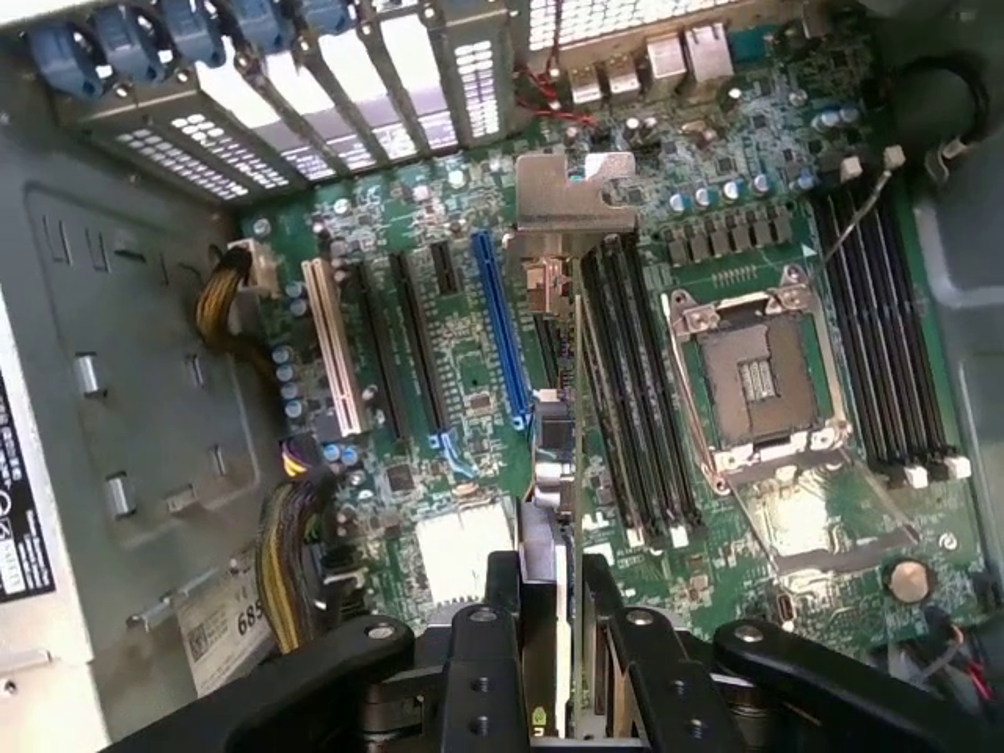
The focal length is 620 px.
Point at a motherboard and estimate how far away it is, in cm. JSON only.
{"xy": [775, 469], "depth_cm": 29.2}
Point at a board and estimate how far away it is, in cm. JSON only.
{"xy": [399, 210], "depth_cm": 30.4}
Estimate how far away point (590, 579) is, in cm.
13.0
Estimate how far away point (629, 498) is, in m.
0.297
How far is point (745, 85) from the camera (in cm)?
29.7
